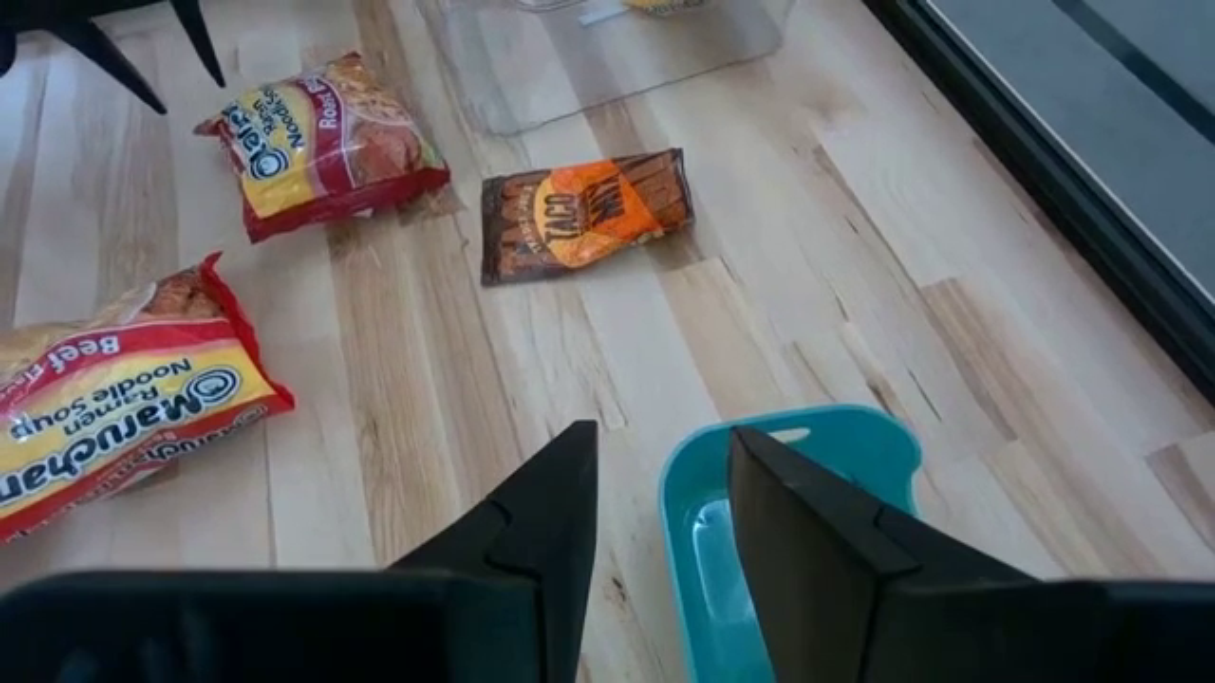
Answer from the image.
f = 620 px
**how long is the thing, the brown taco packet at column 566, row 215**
It measures roughly 121 mm.

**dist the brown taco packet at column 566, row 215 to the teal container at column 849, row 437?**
~199 mm

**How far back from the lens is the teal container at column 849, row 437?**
Roughly 255 mm.

